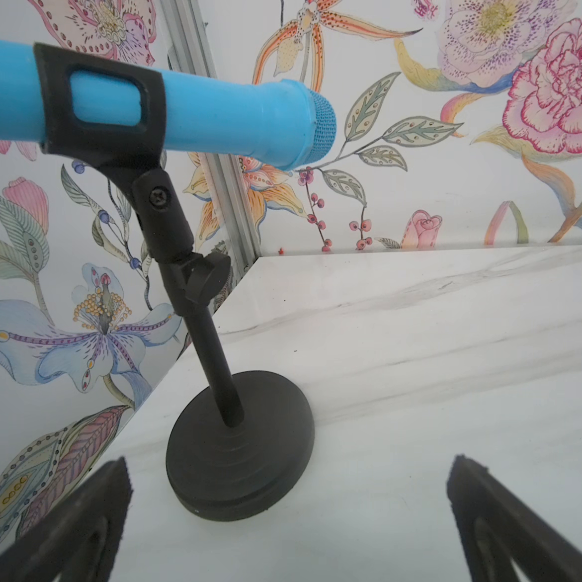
Tell me: right or left, which direction moves the gripper toward the black stand at (243,431)?
A. left
B. right
Answer: A
With a forward move of 20 centimetres, do the fingertips end up short of where they'd be level with the black stand at (243,431)?
A. No
B. Yes
Answer: A
